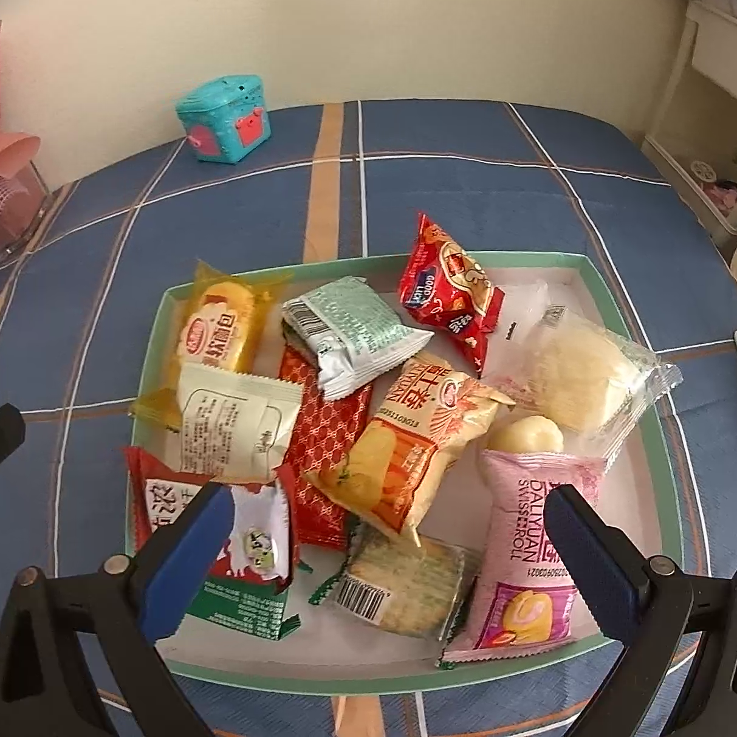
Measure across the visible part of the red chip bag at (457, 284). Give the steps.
Physical size ≈ 4.4 cm
Edges: (422, 322), (478, 264)
Size in the image = sqrt((478 - 422)^2 + (322 - 264)^2) = 81 px
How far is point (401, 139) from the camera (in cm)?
33.1
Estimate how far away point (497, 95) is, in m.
0.38
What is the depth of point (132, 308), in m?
0.25
